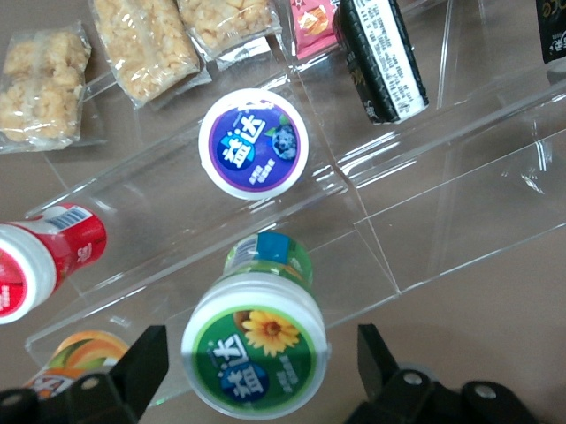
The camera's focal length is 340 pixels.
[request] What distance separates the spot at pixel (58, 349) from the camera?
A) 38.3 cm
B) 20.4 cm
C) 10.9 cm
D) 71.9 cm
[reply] B
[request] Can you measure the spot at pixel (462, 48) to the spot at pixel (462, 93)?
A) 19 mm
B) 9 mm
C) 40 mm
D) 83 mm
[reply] C
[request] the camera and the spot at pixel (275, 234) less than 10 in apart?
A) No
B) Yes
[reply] B
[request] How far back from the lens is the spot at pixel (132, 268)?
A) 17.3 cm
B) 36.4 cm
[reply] B
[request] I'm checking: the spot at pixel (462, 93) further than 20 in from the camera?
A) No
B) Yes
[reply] A
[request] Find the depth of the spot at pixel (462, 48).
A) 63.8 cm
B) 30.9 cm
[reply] B
